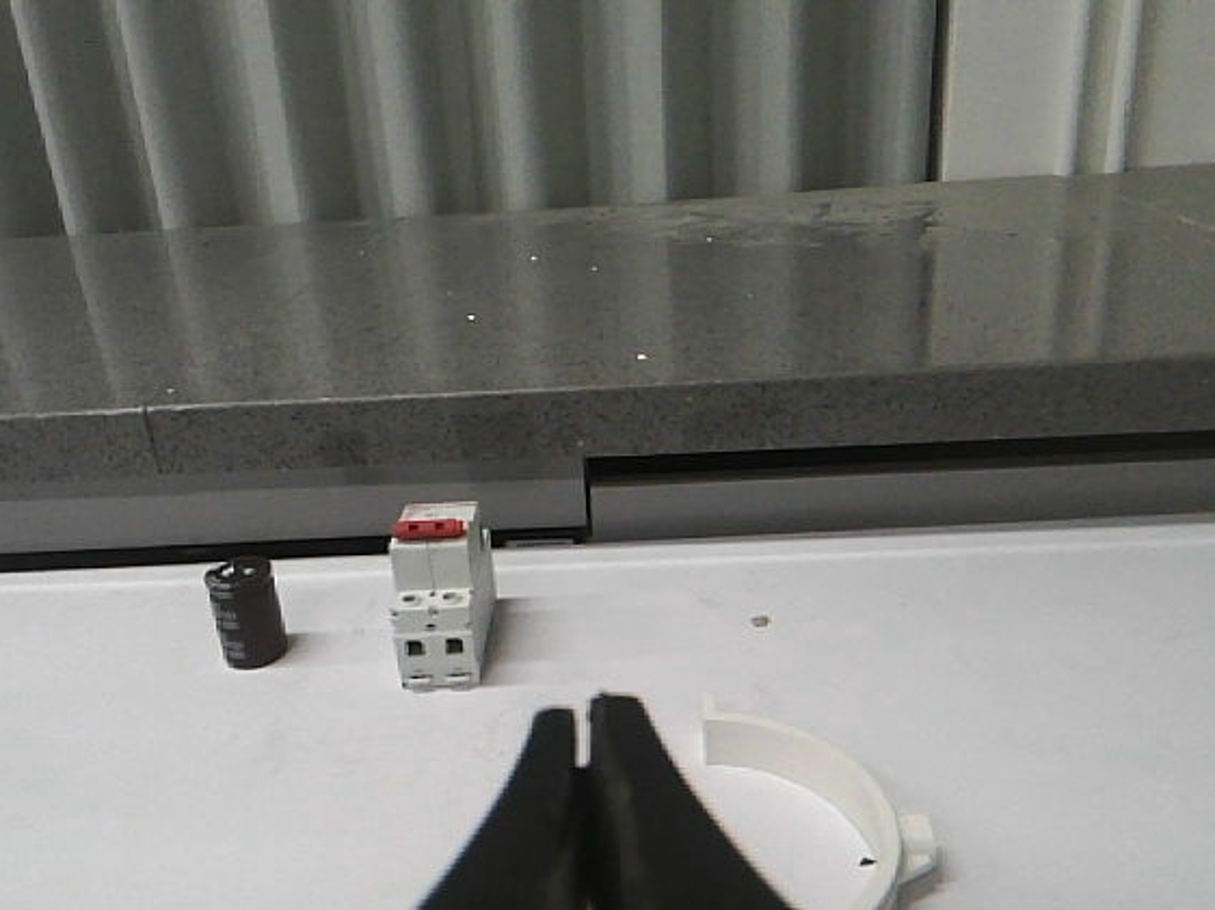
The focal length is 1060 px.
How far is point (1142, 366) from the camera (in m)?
0.537
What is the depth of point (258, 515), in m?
0.602
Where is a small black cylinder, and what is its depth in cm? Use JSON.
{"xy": [243, 593], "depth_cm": 48.8}
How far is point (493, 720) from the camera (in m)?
0.455
